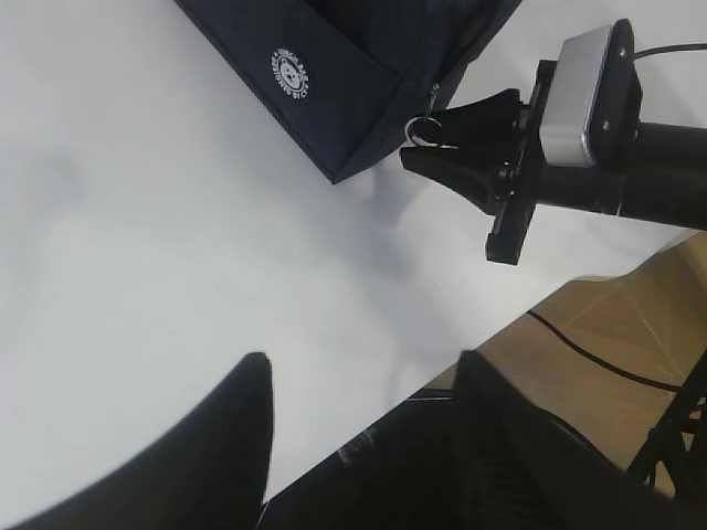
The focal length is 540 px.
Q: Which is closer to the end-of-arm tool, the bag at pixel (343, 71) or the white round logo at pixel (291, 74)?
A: The bag.
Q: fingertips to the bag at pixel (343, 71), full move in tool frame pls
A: 1.1 cm left / 5.4 cm up / 25.1 cm forward.
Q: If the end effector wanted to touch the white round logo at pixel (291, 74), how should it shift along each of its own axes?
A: 4.7 cm left / 4.9 cm up / 28.9 cm forward.
